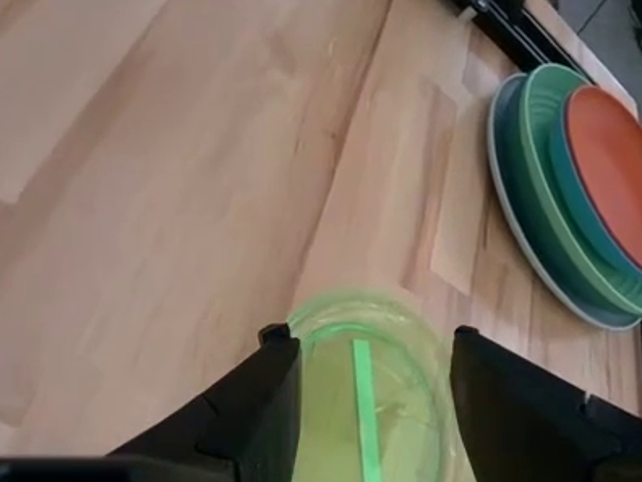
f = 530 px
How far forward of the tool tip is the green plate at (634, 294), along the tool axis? approximately 0.309 m
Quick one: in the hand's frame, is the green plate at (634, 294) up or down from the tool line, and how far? 0.130 m down
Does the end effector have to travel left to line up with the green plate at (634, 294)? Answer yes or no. no
